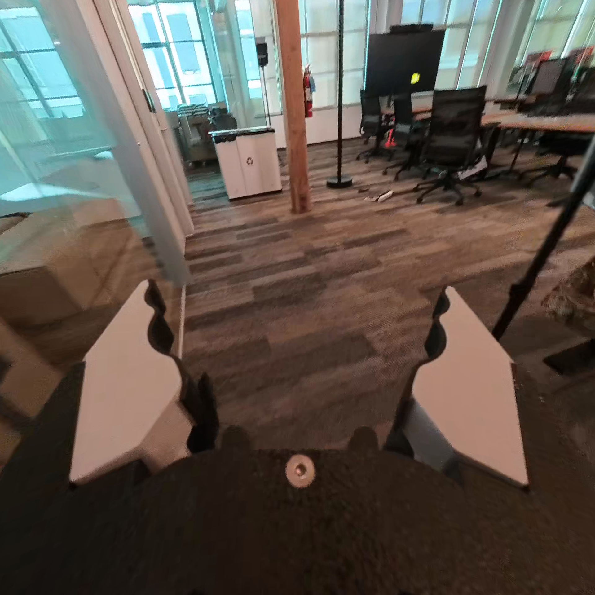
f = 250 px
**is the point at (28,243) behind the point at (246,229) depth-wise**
no

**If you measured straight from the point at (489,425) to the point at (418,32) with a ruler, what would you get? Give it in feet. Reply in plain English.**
My estimate is 24.7 ft.

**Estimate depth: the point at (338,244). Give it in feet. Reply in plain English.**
Around 7.3 ft.

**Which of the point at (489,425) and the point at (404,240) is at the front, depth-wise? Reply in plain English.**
The point at (489,425) is closer to the camera.

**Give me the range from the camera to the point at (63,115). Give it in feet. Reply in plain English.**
3.8 ft, roughly.

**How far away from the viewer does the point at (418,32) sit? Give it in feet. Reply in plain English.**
16.1 ft, roughly.

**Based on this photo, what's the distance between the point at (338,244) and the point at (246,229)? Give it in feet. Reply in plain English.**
Estimated: 3.5 ft.

